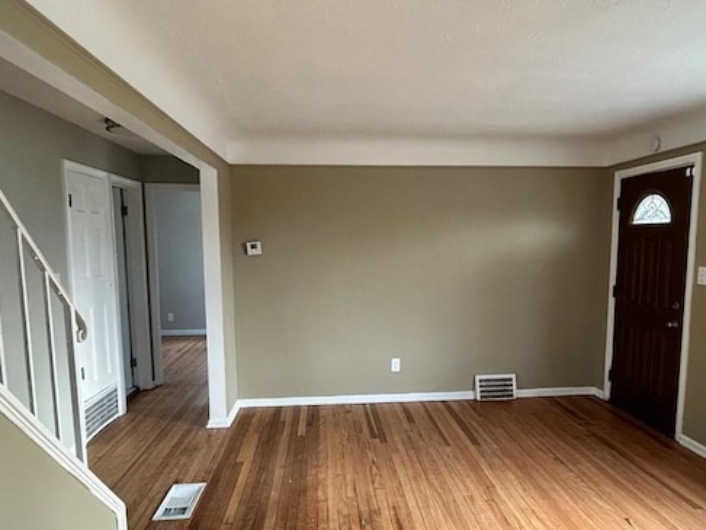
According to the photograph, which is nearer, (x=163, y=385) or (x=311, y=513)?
(x=311, y=513)

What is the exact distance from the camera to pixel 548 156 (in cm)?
412

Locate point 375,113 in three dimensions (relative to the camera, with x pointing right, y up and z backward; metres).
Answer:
(0.16, 1.01, -3.19)

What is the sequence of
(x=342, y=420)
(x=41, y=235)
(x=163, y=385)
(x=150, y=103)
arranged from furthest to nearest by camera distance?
(x=163, y=385) > (x=342, y=420) > (x=41, y=235) > (x=150, y=103)

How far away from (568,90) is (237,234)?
2731 mm

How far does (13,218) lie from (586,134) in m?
3.88

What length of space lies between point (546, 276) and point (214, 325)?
9.75 ft

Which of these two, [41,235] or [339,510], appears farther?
[41,235]

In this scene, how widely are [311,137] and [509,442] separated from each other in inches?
113

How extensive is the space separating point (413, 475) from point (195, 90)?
2638 millimetres

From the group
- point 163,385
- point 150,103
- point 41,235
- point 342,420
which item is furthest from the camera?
point 163,385

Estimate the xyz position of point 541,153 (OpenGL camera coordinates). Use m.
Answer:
(1.69, 0.99, -4.11)

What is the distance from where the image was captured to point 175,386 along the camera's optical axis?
4781 millimetres

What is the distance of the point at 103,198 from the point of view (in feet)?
12.9

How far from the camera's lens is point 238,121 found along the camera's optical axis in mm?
3414

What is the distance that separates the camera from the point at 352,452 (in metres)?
3.16

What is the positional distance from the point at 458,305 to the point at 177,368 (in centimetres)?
348

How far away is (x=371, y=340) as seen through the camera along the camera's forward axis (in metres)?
4.14

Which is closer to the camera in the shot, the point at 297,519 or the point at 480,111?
the point at 297,519

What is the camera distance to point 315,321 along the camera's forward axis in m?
4.10

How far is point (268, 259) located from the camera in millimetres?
4067

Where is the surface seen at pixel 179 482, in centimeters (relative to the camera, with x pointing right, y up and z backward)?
(-107, -135, -280)

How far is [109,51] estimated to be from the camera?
1.82m
